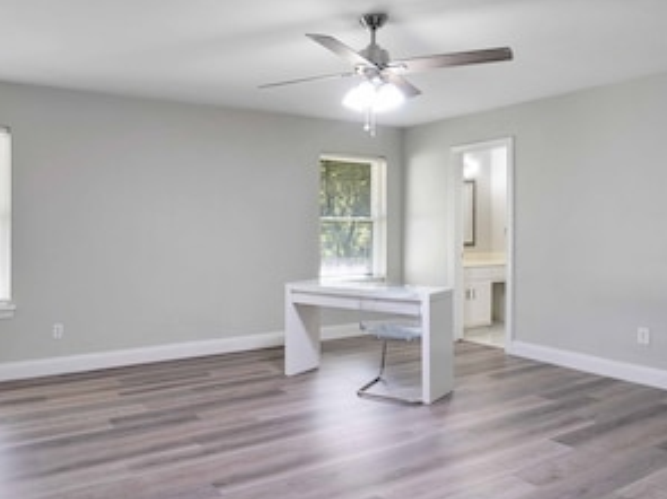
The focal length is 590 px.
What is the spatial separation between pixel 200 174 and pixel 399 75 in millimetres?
2695

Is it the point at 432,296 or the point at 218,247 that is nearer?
the point at 432,296

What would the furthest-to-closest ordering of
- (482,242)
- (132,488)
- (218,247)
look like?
(482,242) → (218,247) → (132,488)

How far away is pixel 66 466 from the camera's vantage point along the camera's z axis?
118 inches

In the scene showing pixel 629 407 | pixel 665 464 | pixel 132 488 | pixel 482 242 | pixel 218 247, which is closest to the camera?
pixel 132 488

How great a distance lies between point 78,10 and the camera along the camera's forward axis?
3074 mm

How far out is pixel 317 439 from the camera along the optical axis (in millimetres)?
3493

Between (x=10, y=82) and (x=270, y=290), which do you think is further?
(x=270, y=290)

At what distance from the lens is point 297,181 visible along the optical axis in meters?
6.26

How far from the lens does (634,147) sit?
16.2 feet

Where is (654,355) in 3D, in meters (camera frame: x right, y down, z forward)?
(2.50, 0.83, 4.87)

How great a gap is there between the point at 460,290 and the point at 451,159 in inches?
58.6

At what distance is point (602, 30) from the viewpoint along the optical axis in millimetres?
3649

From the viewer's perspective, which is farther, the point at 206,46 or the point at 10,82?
the point at 10,82

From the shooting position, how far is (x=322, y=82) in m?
4.74

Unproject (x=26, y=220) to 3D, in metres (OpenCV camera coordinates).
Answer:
(-2.55, -0.24, 4.63)

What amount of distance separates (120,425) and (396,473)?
5.78 feet

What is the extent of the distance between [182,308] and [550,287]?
3.44 metres

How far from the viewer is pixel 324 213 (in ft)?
21.6

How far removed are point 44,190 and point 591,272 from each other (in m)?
4.71

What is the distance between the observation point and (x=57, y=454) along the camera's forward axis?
10.3 ft

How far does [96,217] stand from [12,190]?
2.31 feet

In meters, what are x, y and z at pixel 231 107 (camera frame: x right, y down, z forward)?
(-1.03, -1.40, 5.69)
